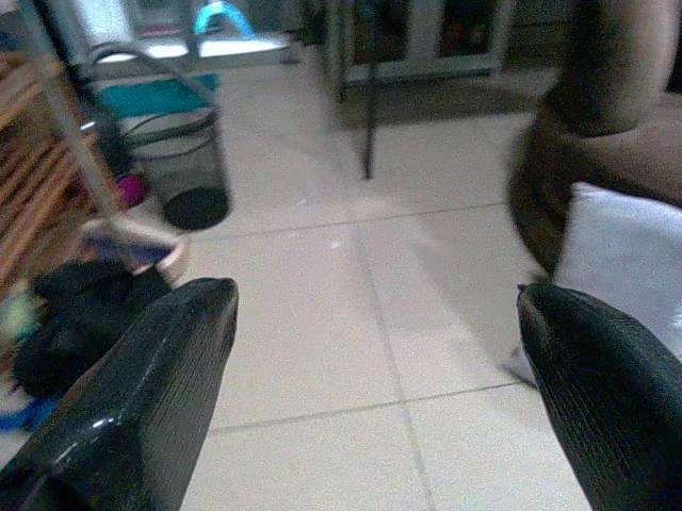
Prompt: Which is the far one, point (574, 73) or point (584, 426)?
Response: point (574, 73)

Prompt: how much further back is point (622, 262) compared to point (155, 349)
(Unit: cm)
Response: 67.1

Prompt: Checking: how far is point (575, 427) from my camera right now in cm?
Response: 7.8

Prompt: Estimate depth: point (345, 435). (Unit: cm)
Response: 79.3

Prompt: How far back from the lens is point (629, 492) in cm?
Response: 6.5

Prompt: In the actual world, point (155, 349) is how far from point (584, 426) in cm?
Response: 7.3

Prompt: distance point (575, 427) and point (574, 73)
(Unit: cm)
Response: 98.3

